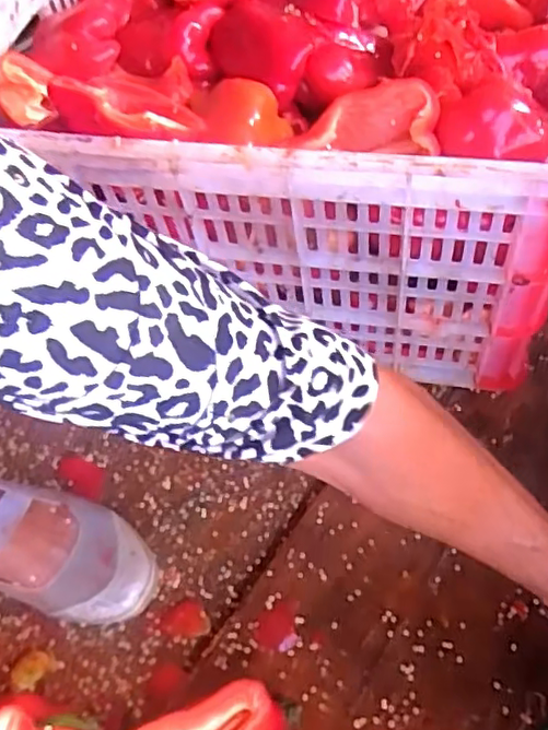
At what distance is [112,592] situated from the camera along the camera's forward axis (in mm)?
562

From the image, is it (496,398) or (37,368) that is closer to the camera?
(37,368)

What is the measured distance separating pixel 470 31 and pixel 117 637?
0.582 meters

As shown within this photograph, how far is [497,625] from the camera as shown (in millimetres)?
543

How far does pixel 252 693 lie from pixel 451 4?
585mm

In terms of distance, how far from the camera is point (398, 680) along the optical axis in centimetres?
53.1

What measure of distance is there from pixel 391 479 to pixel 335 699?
286 millimetres

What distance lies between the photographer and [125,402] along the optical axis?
24.4 cm

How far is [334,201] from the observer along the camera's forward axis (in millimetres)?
436

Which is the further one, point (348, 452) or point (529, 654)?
point (529, 654)

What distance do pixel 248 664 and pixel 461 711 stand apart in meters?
0.170

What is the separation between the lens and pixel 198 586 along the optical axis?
0.596 m

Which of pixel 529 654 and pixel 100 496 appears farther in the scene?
pixel 100 496

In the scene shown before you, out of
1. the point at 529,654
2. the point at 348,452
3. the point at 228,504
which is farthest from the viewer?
the point at 228,504

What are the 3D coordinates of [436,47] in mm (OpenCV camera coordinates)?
(132, -259, 493)

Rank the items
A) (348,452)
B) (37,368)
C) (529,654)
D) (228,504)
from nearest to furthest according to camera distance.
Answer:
1. (37,368)
2. (348,452)
3. (529,654)
4. (228,504)

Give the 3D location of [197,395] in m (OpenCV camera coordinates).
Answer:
(-0.028, 0.010, 0.256)

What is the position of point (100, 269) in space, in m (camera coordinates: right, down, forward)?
(-0.057, -0.033, 0.220)

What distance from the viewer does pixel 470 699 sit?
0.523 m

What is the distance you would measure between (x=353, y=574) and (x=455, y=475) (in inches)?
10.54

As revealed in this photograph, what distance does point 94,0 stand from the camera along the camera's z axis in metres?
0.601

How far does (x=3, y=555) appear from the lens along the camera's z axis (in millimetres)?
564

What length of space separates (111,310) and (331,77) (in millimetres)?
370
